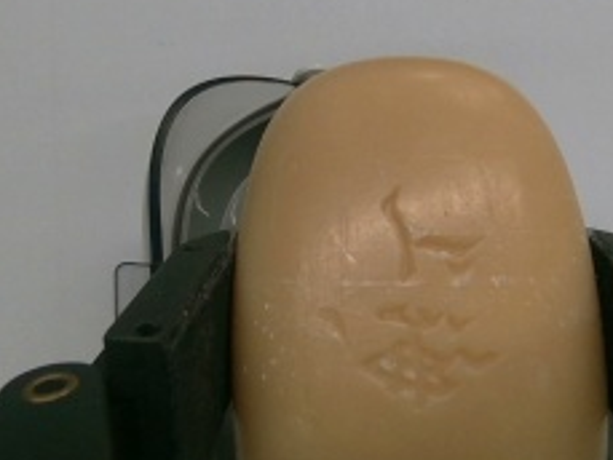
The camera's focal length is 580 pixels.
**Question:** Depth reading at the tan oval soap bar at (418,319)? Tell me briefly.
**Answer:** Maybe 7.7 centimeters.

